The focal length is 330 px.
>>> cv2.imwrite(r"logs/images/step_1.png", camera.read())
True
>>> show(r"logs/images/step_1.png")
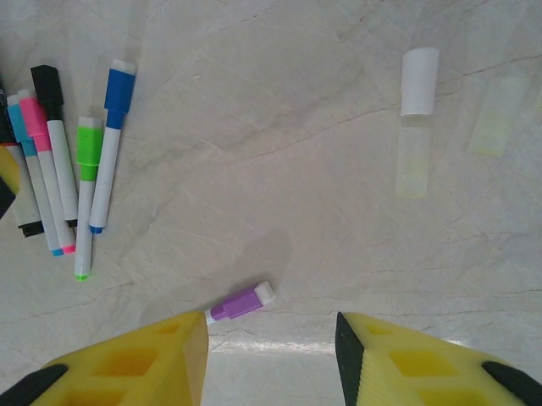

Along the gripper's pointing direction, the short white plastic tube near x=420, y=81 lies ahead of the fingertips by 11.2cm.
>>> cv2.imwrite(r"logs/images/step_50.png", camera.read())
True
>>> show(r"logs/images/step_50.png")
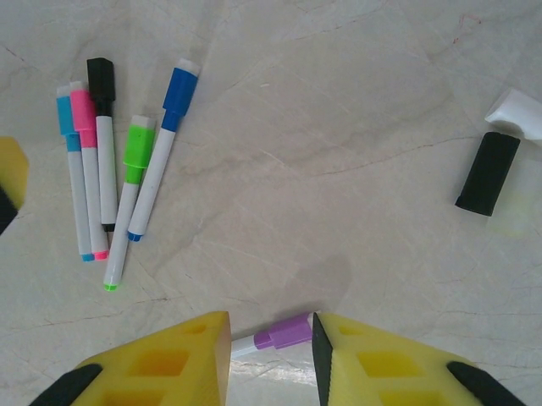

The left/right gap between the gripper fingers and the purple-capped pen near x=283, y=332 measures 0.8cm right.
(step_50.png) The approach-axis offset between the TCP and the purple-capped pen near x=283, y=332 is 6.8cm.
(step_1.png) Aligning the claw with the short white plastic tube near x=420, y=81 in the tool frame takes 7.6cm right and 5.4cm up.
